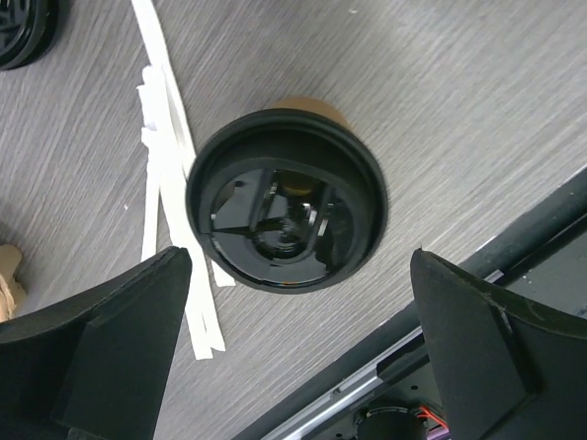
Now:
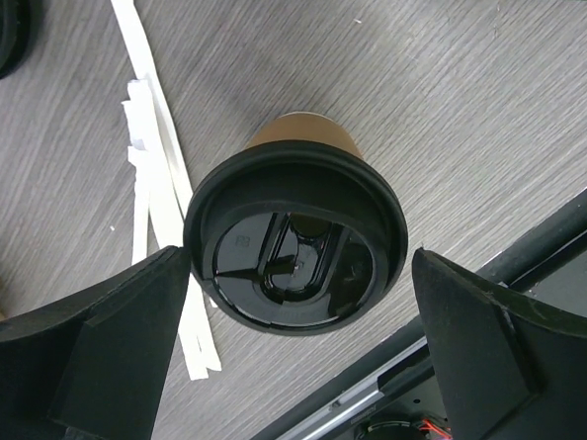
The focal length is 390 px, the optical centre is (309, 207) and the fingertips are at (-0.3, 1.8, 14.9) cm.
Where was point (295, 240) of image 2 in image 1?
[284, 202]
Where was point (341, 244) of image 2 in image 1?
[325, 202]
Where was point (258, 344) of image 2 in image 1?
[260, 325]
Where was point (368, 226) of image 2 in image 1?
[349, 184]
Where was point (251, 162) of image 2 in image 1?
[247, 126]
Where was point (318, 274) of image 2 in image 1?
[305, 231]
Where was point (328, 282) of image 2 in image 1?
[314, 239]
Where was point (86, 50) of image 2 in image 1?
[106, 39]
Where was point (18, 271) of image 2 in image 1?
[39, 247]
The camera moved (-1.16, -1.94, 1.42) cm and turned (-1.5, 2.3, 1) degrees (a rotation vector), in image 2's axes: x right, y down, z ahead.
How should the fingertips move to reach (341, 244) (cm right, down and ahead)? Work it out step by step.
In image 1: (325, 202)
Lens distortion: small
Without the rotation = (325, 202) rotated by (1.5, -2.3, -1) degrees = (309, 192)
Shift in y = 192 - 244 = -52 px
Pixels from centre = 192 - 207 = -15 px
Depth = (focal length * move down - pixels from centre * move ahead) / shift = (390 * (-1.94) - (-15) * 1.42) / (-52) = (-756.6 - (-21.3)) / (-52) = -735.3 / (-52) = 14.1 cm
Right of the camera = (x - centre x) * depth / focal length = (341 - 309) * 14.1 / 390 = 1.2 cm
Down from the camera = (y - centre y) * depth / focal length = (244 - 207) * 14.1 / 390 = 1.3 cm
From the fingertips = (right, down, depth) - fingertips = (1.2, 1.3, 14.1) - (-0.3, 1.8, 14.9) = (1.5, -0.5, -0.8) cm
Would closing now pinch that exact spot? yes
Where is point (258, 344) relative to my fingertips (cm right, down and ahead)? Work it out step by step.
In image 1: (260, 325)
Lens distortion: small
Without the rotation = (260, 325) rotated by (1.5, -2.3, -1) degrees = (246, 316)
Shift in y = 316 - 344 = -28 px
Pixels from centre = 316 - 207 = 109 px
Depth = (focal length * move down - pixels from centre * move ahead) / shift = (390 * (-1.94) - 109 * 1.42) / (-28) = (-756.6 - 154.78) / (-28) = -911.38 / (-28) = 32.5 cm
Right of the camera = (x - centre x) * depth / focal length = (258 - 309) * 32.5 / 390 = -4.2 cm
Down from the camera = (y - centre y) * depth / focal length = (344 - 207) * 32.5 / 390 = 11.4 cm
From the fingertips = (right, down, depth) - fingertips = (-4.2, 11.4, 32.5) - (-0.3, 1.8, 14.9) = (-3.9, 9.6, 17.6) cm
Would closing now pinch that exact spot? no
